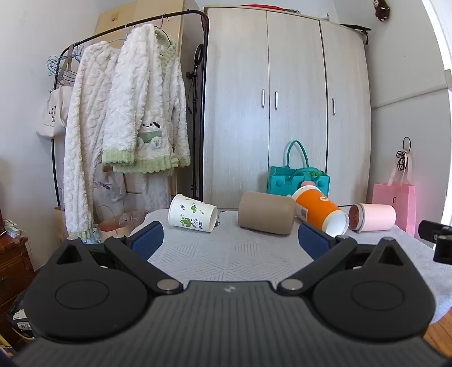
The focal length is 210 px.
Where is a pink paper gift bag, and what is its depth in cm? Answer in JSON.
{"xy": [397, 194], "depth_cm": 78.4}
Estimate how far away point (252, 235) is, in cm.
38.6
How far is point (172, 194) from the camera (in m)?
1.201
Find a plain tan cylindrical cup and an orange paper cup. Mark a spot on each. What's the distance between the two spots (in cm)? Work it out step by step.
Plain tan cylindrical cup: at (269, 213), depth ≈ 37.8 cm
Orange paper cup: at (316, 209), depth ≈ 39.2 cm
Gap across the image ≈ 10.0 cm
Depth gap = 39.2 - 37.8 = 1.4 cm
Straight-line distance = √(gap across the image² + depth gap²) = √(10.0² + 1.4²) = 10.1 cm
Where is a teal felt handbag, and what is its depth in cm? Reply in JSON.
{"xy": [284, 180], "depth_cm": 91.2}
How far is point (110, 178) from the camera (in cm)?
112.3
